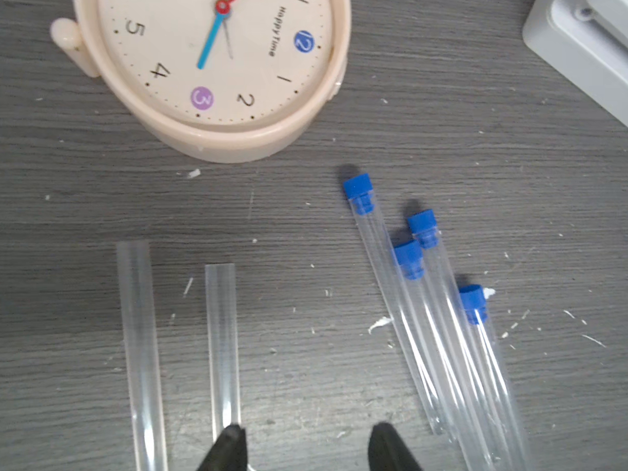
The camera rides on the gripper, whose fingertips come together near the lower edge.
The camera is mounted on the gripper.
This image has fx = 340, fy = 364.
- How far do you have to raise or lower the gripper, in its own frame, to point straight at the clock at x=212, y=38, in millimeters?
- The up/down offset of the clock at x=212, y=38 from the tool axis, in the gripper's frame, is 99mm up.
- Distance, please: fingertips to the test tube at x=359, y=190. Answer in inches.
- roughly 5.2in
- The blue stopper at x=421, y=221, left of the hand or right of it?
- Right, that's it.
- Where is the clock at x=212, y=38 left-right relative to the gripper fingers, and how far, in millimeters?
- I'd say 37mm to the left.
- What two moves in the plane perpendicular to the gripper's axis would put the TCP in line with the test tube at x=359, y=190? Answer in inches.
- It's 1.4in to the right and 1.2in up in the gripper's frame.
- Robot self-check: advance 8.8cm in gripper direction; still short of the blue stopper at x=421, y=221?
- Yes
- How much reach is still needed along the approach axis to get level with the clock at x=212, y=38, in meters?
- About 0.111m.
